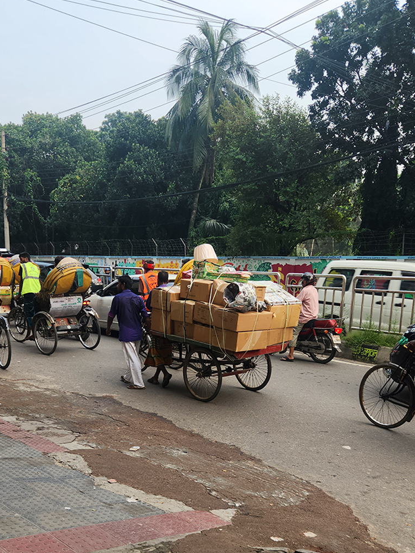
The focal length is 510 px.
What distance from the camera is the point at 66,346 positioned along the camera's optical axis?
34.9ft

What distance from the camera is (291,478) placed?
14.3ft

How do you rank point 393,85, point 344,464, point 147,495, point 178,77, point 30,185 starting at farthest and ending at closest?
point 30,185, point 178,77, point 393,85, point 344,464, point 147,495

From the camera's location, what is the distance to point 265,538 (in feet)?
10.7

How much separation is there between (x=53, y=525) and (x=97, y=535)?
286 mm

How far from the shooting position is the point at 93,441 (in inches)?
197

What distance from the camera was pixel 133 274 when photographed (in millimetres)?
15229

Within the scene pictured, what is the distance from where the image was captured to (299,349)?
9.81m

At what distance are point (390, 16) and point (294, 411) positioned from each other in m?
18.9

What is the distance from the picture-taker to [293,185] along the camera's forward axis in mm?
23241

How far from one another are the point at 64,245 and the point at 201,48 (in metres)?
19.7

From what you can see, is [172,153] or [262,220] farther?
[172,153]

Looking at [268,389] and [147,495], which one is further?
[268,389]

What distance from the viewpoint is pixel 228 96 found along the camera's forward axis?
106ft

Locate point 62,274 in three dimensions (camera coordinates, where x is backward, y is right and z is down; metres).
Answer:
(-9.71, -2.74, -0.04)

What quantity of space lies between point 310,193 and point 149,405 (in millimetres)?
18709

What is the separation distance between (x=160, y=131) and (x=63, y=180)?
9.35 metres

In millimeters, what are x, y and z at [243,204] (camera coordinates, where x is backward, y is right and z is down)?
(-25320, 1794, -3561)

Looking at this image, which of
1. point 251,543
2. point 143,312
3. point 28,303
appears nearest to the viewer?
point 251,543

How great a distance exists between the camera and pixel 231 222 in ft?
107

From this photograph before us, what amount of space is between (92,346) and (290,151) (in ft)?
51.7

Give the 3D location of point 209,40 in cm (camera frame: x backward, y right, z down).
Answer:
(-3130, 12, -1439)

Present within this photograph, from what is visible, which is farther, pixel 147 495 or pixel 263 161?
pixel 263 161
